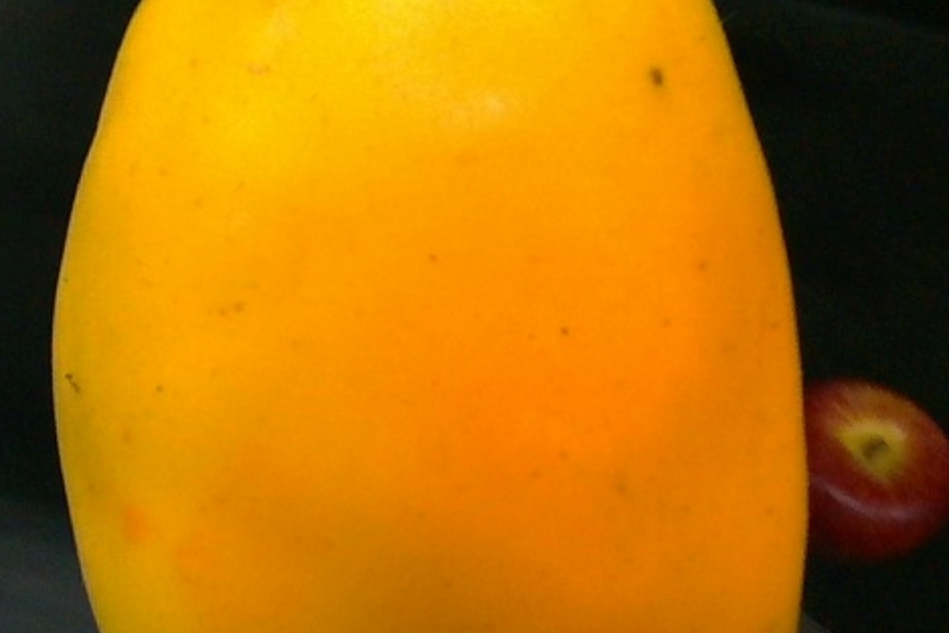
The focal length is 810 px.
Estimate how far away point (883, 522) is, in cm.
31.8
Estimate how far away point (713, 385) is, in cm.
5.9
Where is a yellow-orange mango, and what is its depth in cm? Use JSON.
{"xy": [427, 395], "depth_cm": 5.6}
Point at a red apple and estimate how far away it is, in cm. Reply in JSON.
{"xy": [879, 466], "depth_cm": 32.1}
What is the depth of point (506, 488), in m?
0.06
